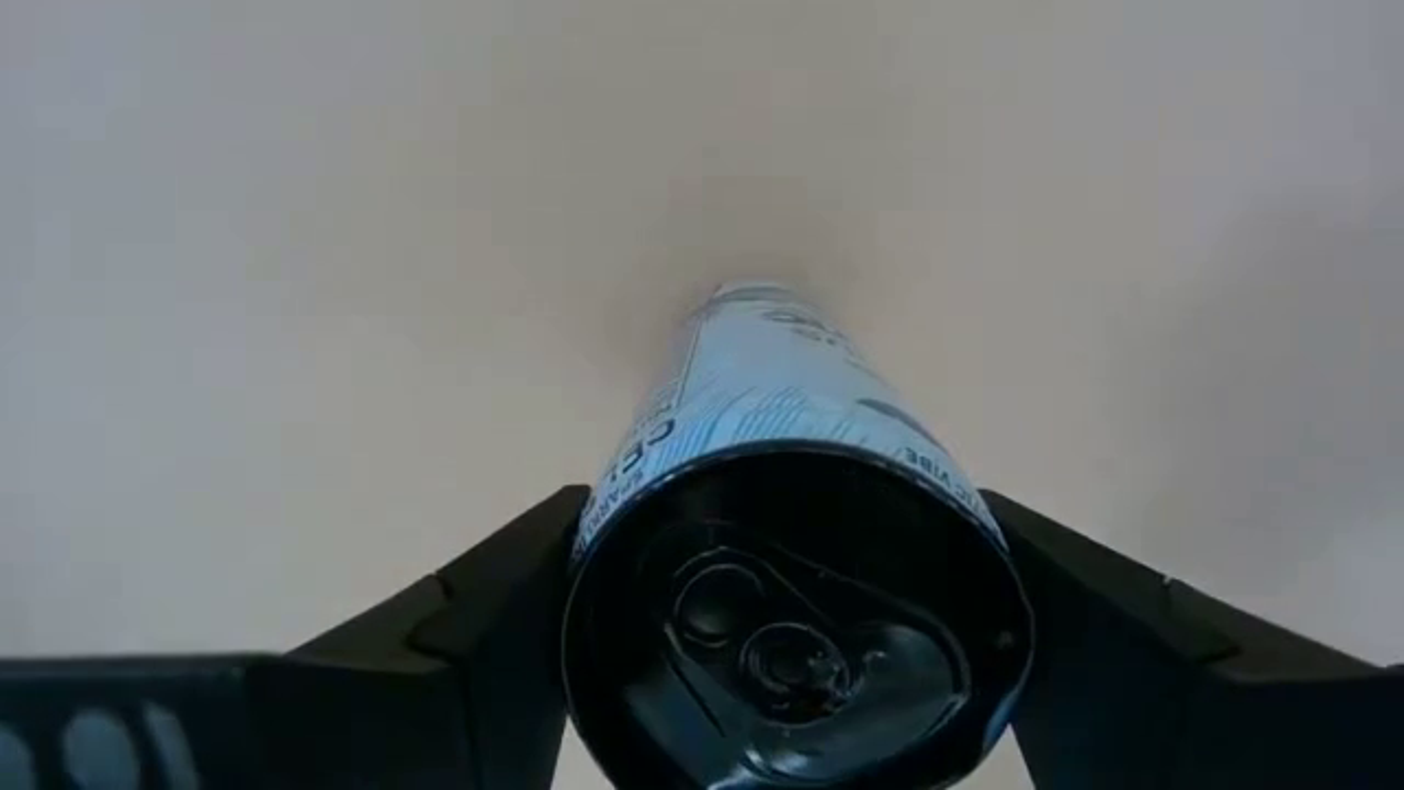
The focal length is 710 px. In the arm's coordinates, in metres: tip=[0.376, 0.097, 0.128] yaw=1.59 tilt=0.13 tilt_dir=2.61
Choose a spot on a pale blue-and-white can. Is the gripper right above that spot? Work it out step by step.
Pale blue-and-white can: pixel (793, 527)
Going straight down, the gripper lands at: (780, 519)
Error right in the image ≈ -0.003 m
Error up in the image ≈ 0.010 m
Image right, in the arm's axes = (cos(yaw), sin(yaw)) = (cos(1.59), sin(1.59)) = (-0.019, 1.000)
Image up, in the arm's axes = (-sin(yaw), cos(yaw)) = (-1.000, -0.019)
Move = error right · image right + error up · image up = -0.003 · (-0.019, 1.000) + 0.010 · (-1.000, -0.019) = (-0.010, -0.003) m
New position = tip + move = (0.376, 0.097) + (-0.010, -0.003) = (0.366, 0.094) m
Length of the move = √((-0.010)² + (-0.003)²) = 0.010 m
Lined up (within 0.02 m)? 0.010 < 0.02, so yes
